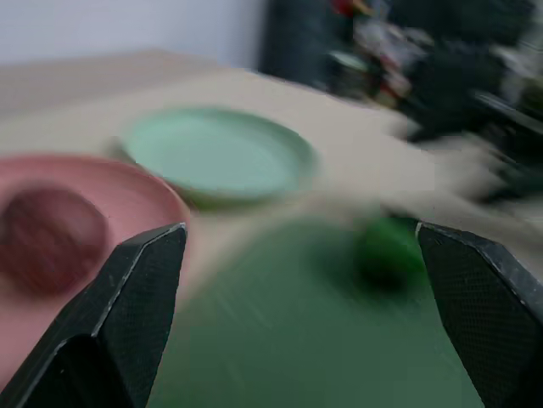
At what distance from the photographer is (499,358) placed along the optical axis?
67 millimetres

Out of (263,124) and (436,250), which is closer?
(436,250)

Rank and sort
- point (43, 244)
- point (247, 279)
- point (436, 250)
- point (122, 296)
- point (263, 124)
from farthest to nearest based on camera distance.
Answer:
point (263, 124), point (247, 279), point (43, 244), point (436, 250), point (122, 296)

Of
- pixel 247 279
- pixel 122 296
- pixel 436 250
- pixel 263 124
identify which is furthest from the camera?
pixel 263 124

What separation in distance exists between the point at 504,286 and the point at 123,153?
34.3 centimetres

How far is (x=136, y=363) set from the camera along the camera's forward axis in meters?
0.066

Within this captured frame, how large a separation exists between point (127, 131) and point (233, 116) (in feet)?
0.447

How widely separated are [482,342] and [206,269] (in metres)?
0.178

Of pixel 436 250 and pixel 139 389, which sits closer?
pixel 139 389

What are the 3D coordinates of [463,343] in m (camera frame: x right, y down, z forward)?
(0.046, 0.033, 0.079)

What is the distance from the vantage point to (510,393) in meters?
0.064

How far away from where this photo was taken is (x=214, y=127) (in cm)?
41.6

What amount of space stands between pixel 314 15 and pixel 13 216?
3.357 ft

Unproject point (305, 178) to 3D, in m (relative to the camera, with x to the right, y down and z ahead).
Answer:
(0.032, -0.026, 0.328)

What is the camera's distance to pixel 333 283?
0.758ft

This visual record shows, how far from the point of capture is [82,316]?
5.8 centimetres

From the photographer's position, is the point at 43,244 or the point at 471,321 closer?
the point at 471,321

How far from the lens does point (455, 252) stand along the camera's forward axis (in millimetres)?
82

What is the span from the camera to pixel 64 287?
0.593 feet

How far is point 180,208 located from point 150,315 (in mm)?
172

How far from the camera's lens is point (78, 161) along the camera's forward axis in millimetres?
272

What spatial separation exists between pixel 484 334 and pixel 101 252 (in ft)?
0.619

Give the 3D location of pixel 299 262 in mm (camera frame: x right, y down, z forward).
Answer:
(20, 41, 245)
